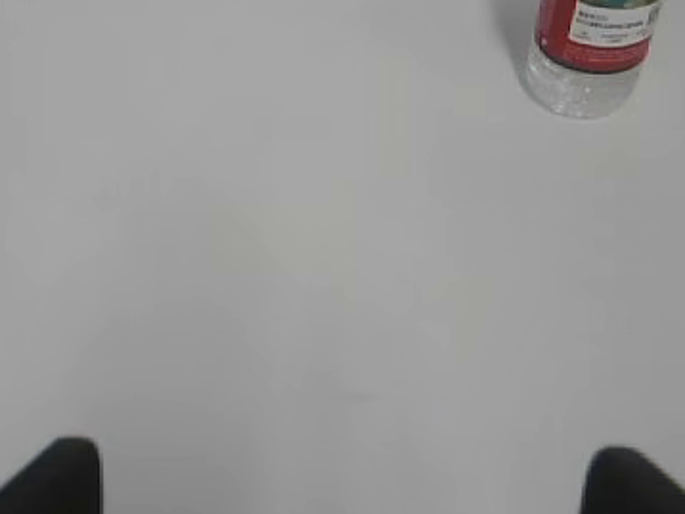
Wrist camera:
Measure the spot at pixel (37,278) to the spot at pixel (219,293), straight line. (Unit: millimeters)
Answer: around 90 millimeters
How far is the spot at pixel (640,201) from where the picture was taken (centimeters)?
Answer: around 51 centimeters
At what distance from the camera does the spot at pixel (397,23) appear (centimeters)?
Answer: around 62 centimeters
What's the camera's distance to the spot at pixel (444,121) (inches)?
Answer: around 22 inches
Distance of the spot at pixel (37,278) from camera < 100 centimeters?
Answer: yes
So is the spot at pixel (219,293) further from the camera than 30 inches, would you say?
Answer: no
